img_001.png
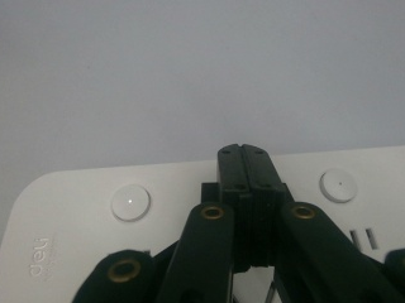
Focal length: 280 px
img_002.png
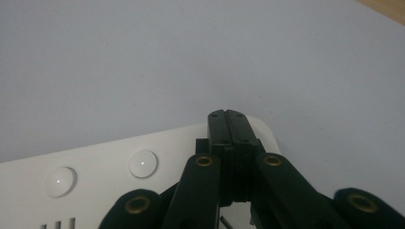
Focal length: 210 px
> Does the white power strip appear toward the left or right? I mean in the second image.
Left.
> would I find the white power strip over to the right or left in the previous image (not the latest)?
Right.
